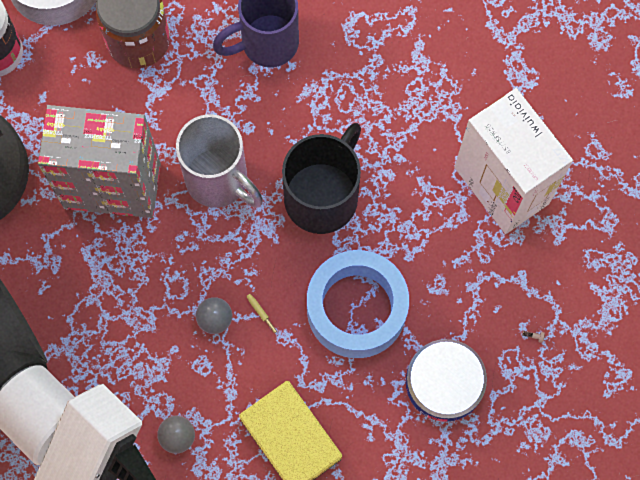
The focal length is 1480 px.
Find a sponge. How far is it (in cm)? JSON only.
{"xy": [290, 435], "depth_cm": 156.4}
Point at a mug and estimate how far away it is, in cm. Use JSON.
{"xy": [322, 181], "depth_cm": 166.0}
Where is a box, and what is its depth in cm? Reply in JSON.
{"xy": [511, 160], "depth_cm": 150.2}
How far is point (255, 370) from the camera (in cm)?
160.9
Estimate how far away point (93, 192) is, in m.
1.575
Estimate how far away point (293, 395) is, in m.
1.575
